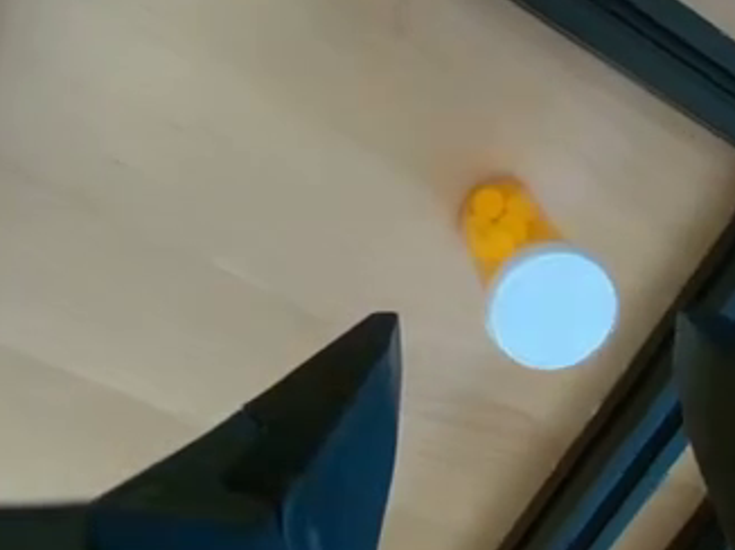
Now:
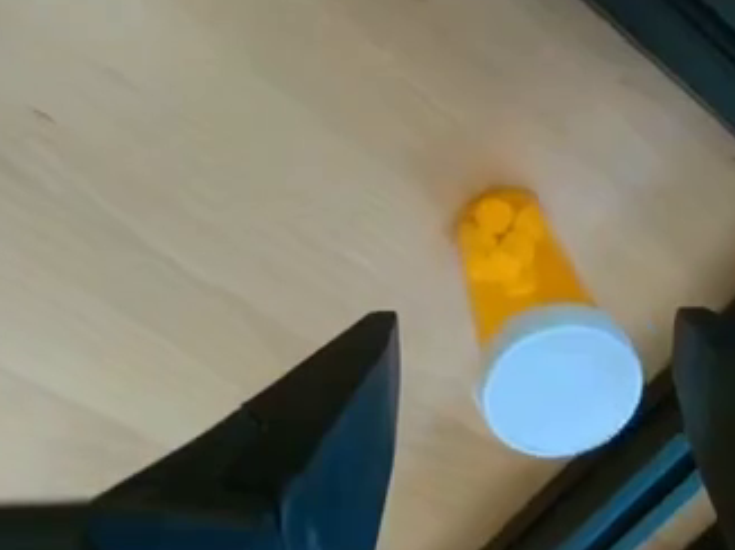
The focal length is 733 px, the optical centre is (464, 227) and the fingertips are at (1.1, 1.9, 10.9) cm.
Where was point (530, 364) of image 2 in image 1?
[524, 289]
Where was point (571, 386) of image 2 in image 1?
[559, 303]
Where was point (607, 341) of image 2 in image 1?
[583, 263]
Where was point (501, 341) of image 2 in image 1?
[499, 275]
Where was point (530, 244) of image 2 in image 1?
[523, 222]
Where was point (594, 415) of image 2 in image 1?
[580, 328]
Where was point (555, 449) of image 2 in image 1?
[553, 365]
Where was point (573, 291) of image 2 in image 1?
[556, 238]
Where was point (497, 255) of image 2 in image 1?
[495, 234]
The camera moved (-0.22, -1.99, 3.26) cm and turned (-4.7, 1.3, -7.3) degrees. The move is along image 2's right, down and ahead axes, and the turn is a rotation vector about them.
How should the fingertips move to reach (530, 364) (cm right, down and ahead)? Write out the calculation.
Same point in image 1: (524, 289)
Lens distortion: small
Without the rotation = (524, 289) rotated by (4.7, -1.3, 7.3) degrees = (503, 235)
Shift in y = 235 - 364 = -129 px
Pixels from centre = 235 - 227 = 8 px
Depth = (focal length × move down - pixels from centre × move ahead) / shift = (733 × (-1.99) - 8 × 3.26) / (-129) = (-1458.67 - 26.08) / (-129) = -1484.75 / (-129) = 11.5 cm
Right of the camera = (x - centre x) × depth / focal length = (530 - 464) × 11.5 / 733 = 1.0 cm
Down from the camera = (y - centre y) × depth / focal length = (364 - 227) × 11.5 / 733 = 2.1 cm
From the fingertips = (right, down, depth) - fingertips = (1.0, 2.1, 11.5) - (1.1, 1.9, 10.9) = (-0.1, 0.2, 0.6) cm
Between the fingers? maybe
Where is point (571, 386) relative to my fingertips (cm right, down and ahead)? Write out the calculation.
Same point in image 1: (559, 303)
Lens distortion: small
Without the rotation = (559, 303) rotated by (4.7, -1.3, 7.3) degrees = (535, 253)
Shift in y = 253 - 386 = -133 px
Pixels from centre = 253 - 227 = 26 px
Depth = (focal length × move down - pixels from centre × move ahead) / shift = (733 × (-1.99) - 26 × 3.26) / (-133) = (-1458.67 - 84.76) / (-133) = -1543.43 / (-133) = 11.6 cm
Right of the camera = (x - centre x) × depth / focal length = (571 - 464) × 11.6 / 733 = 1.7 cm
Down from the camera = (y - centre y) × depth / focal length = (386 - 227) × 11.6 / 733 = 2.5 cm
From the fingertips = (right, down, depth) - fingertips = (1.7, 2.5, 11.6) - (1.1, 1.9, 10.9) = (0.6, 0.6, 0.7) cm
Between the fingers? yes
